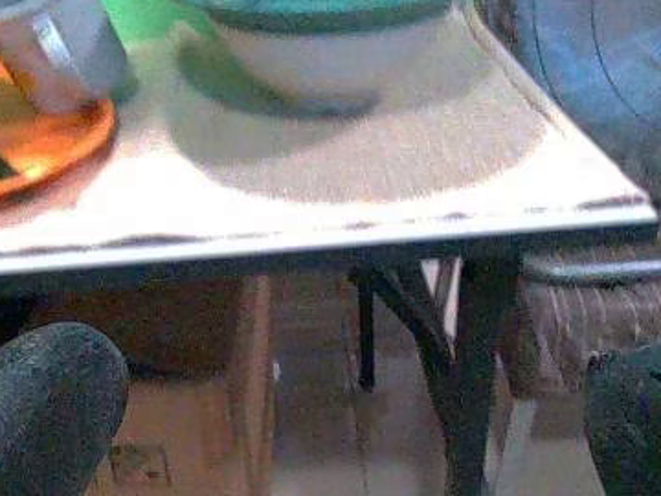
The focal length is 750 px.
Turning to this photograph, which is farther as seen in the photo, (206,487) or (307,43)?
(206,487)

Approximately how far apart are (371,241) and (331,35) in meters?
0.112

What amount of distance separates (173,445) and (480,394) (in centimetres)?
24.5

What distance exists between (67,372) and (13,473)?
18 millimetres

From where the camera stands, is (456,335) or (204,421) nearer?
(456,335)

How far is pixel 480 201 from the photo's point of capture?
0.374 m

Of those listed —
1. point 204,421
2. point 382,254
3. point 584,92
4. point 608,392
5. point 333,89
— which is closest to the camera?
point 608,392

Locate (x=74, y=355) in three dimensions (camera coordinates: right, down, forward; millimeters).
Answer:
(-30, 13, 87)

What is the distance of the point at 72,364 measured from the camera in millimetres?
85

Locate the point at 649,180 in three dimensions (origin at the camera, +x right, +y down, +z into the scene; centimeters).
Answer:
(35.1, -7.3, 85.8)

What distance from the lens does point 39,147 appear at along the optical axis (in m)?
0.424

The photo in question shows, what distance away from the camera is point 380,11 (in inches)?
14.83

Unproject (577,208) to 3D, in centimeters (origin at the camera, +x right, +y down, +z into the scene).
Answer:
(11.7, -1.8, 36.6)

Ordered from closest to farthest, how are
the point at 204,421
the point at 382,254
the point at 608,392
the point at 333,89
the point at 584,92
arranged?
the point at 608,392, the point at 382,254, the point at 333,89, the point at 204,421, the point at 584,92

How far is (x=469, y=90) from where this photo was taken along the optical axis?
49.1 cm

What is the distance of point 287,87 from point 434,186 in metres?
0.109

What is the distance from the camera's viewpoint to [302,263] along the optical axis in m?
0.348

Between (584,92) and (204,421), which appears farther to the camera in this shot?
(584,92)

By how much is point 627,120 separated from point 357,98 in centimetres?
42.2

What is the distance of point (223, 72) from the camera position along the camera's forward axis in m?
0.522

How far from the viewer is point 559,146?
423mm

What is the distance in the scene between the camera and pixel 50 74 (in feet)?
1.372

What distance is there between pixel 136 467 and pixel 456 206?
14.23 inches
